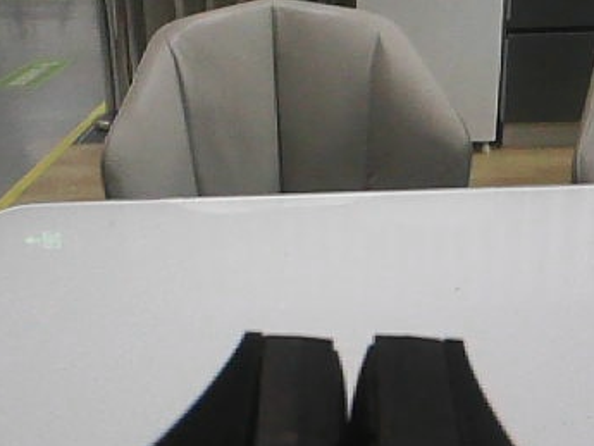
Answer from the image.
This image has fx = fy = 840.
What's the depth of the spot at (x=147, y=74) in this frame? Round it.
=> ~116 centimeters
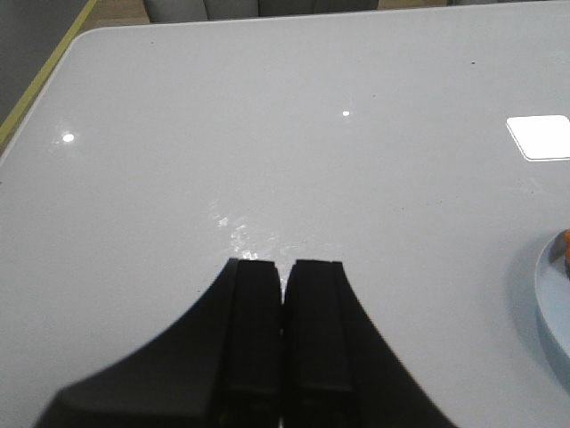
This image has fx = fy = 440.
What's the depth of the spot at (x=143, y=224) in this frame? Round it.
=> ~46 centimeters
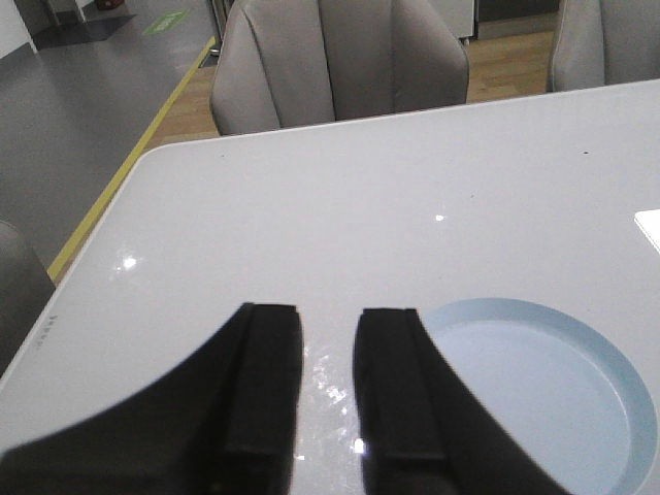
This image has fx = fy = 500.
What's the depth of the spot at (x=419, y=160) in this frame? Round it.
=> ~68 centimeters
